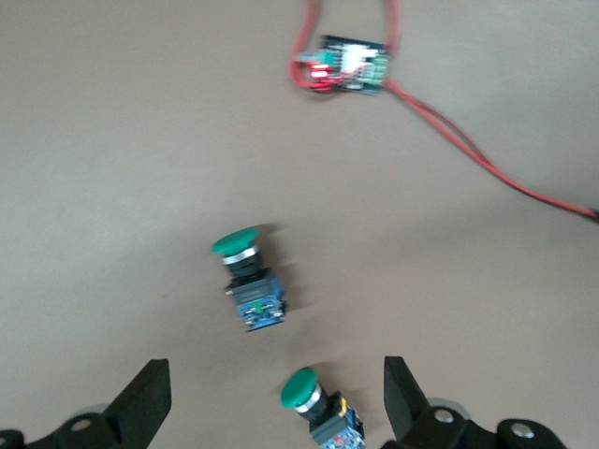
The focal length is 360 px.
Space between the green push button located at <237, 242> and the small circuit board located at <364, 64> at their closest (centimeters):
12.6
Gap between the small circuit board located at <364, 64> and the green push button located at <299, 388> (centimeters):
23.4
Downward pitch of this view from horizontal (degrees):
78
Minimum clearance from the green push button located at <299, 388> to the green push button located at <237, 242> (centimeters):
12.3
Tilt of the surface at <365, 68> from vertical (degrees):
86
